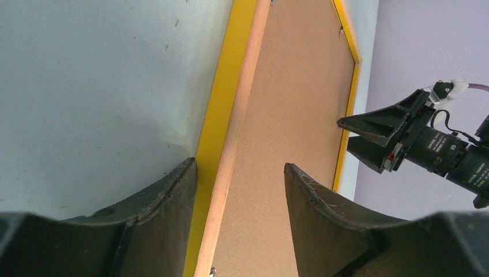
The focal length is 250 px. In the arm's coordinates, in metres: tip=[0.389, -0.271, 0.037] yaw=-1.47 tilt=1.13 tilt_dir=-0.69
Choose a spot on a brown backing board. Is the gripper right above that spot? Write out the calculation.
Brown backing board: at (297, 101)
Spot straight below the gripper: (225, 165)
Error right in the image ≈ 0.133 m
Error up in the image ≈ 0.035 m
Image right, in the arm's axes = (cos(yaw), sin(yaw)) = (cos(-1.47), sin(-1.47)) = (0.101, -0.995)
Image up, in the arm's axes = (-sin(yaw), cos(yaw)) = (0.995, 0.101)
Move = error right × image right + error up × image up = 0.133 × (0.101, -0.995) + 0.035 × (0.995, 0.101) = (0.048, -0.129) m
New position = tip + move = (0.389, -0.271) + (0.048, -0.129) = (0.437, -0.400) m
Distance to move = √(0.048² + (-0.129)²) = 0.138 m
Lined up (within 0.02 m)? 0.138 ≥ 0.02, so no
